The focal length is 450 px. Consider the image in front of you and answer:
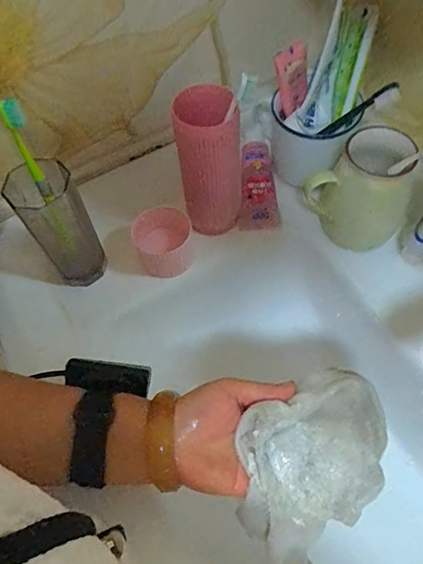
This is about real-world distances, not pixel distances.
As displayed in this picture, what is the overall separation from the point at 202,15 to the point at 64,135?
0.194m

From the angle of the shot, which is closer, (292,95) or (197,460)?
(197,460)

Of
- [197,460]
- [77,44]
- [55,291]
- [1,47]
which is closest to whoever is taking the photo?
[197,460]

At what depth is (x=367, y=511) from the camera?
46.1 centimetres

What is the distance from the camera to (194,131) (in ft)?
1.330

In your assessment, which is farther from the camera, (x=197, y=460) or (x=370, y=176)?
(x=370, y=176)

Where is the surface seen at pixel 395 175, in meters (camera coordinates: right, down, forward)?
(0.166, -0.097, 0.409)

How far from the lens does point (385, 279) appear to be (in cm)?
50.6

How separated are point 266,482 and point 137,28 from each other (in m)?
0.439

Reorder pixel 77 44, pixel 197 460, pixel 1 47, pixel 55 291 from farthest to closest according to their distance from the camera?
pixel 55 291
pixel 77 44
pixel 1 47
pixel 197 460

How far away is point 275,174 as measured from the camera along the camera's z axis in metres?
0.536

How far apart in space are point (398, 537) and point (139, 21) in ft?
1.877

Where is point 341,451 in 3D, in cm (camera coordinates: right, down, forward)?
(9.9, 12.9, 34.3)

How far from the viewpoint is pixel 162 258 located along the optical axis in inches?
18.33

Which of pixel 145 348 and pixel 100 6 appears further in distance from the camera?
pixel 145 348

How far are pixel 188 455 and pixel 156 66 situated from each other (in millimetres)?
402

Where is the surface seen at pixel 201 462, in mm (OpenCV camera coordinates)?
(-8, 134, 336)

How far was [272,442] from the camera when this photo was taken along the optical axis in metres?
0.345

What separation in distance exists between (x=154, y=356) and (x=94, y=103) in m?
0.290

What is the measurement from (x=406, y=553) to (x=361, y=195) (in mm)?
347

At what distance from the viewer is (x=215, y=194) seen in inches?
18.78

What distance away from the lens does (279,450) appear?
0.345m

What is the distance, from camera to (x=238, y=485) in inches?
13.75
